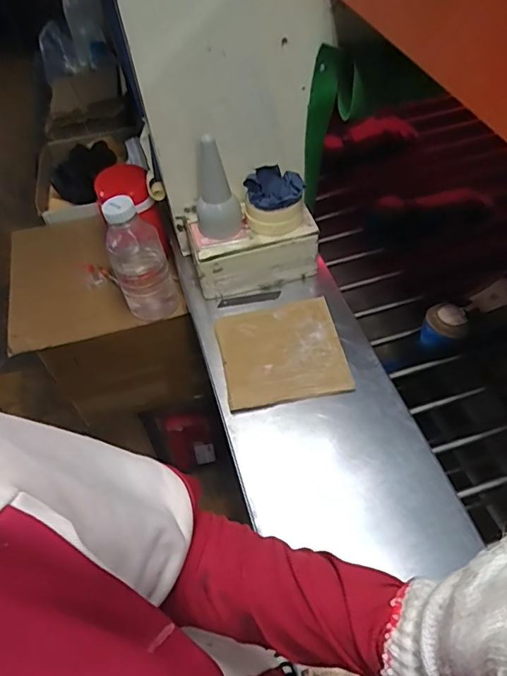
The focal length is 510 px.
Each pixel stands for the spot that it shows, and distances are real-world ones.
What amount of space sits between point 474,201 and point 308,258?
339 millimetres

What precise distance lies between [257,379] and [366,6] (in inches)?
18.79

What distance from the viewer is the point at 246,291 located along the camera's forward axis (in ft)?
2.741

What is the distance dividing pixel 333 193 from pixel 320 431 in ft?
1.815

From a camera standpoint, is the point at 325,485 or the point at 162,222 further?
the point at 162,222

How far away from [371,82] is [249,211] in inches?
9.59

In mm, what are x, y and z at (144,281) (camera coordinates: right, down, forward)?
(-184, -96, 852)

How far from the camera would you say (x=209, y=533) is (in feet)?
1.167

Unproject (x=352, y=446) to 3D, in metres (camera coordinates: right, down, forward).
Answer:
(0.126, 0.138, 0.646)

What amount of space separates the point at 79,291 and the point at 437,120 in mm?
896

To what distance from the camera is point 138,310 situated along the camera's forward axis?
94.2cm

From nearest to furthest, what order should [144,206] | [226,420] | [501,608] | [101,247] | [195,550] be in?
[501,608]
[195,550]
[226,420]
[144,206]
[101,247]

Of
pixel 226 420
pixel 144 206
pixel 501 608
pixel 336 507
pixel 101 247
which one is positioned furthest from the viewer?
pixel 101 247

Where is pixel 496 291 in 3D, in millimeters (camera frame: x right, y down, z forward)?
(370, -71, 771)

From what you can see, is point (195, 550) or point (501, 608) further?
point (195, 550)

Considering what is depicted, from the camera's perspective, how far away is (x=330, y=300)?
0.840 meters

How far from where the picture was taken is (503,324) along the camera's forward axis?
0.773 m

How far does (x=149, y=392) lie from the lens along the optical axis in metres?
1.101

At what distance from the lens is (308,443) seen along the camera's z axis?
0.658 metres

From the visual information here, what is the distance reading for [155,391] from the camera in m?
1.101

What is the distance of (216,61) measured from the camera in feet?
2.234

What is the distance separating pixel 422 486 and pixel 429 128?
0.890 m
